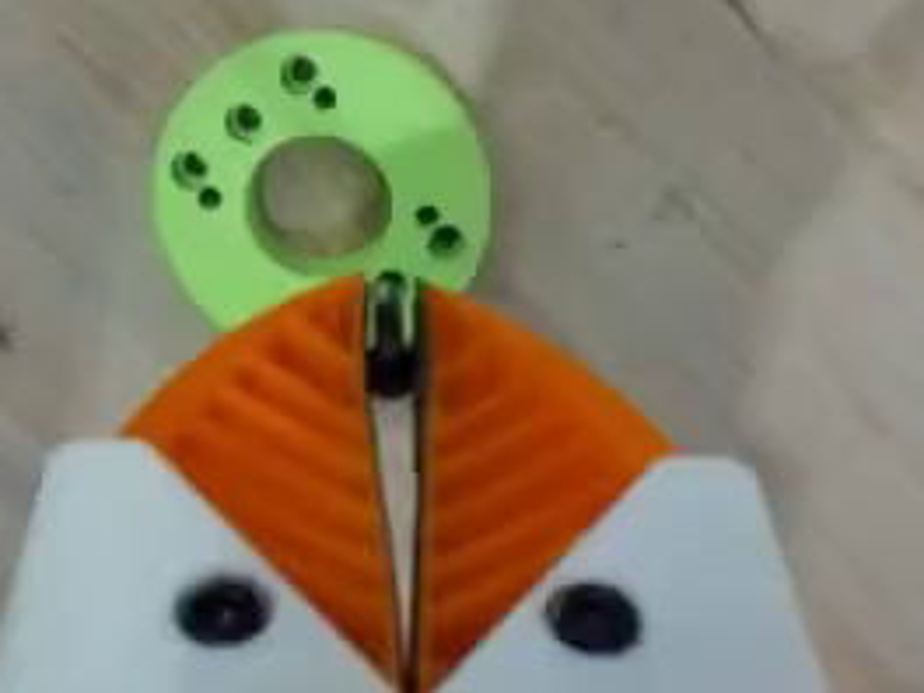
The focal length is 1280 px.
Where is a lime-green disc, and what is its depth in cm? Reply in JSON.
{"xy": [344, 85], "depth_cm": 32.3}
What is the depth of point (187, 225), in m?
0.342
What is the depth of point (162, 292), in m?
0.364
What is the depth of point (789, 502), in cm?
37.5
